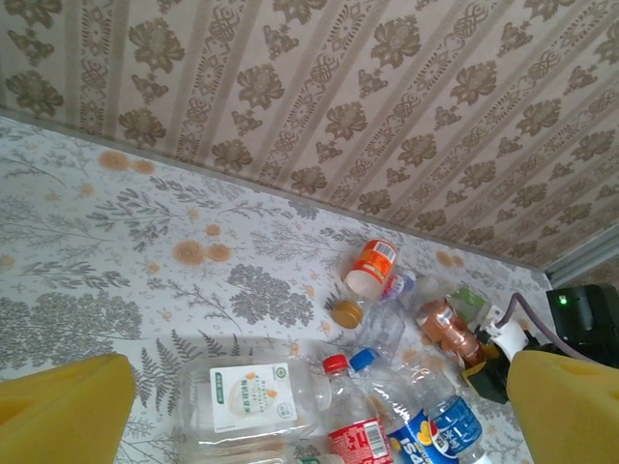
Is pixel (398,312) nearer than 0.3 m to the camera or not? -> No.
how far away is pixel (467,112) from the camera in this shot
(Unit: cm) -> 58.6 cm.
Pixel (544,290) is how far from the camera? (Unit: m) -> 0.864 m.
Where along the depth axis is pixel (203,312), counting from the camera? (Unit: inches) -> 18.3 in.
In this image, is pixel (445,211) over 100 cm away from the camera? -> No.
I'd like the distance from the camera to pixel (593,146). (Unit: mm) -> 653 mm.
